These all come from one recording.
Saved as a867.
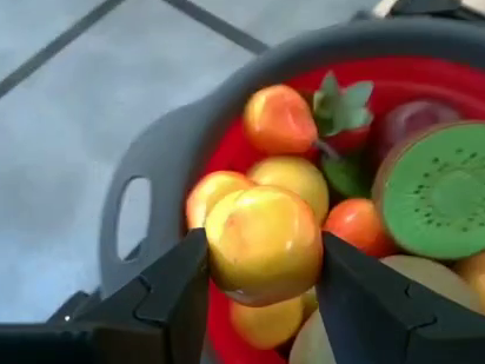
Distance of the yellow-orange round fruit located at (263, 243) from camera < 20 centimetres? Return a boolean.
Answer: True
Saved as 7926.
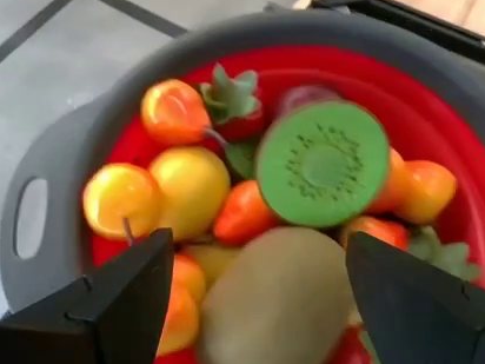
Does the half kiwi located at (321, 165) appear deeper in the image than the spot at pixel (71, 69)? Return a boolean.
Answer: False
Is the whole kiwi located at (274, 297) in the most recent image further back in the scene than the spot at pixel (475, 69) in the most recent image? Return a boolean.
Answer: False
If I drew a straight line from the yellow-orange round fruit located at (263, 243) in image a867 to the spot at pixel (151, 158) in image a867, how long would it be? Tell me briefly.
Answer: 7.7 centimetres or so.
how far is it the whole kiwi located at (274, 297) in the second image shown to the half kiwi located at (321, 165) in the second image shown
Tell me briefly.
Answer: ~5.1 centimetres
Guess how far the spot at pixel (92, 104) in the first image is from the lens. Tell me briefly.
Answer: 146.1 centimetres.
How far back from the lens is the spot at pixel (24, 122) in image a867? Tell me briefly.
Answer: 142.9 centimetres, roughly.
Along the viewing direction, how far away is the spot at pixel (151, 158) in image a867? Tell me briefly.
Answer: Around 15.1 centimetres.
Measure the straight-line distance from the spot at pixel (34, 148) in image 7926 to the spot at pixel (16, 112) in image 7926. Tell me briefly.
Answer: Just about 149.4 centimetres.
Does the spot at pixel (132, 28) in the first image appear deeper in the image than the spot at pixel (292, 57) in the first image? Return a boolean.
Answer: True
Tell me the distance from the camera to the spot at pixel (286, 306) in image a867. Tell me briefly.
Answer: Estimated at 14.9 centimetres.
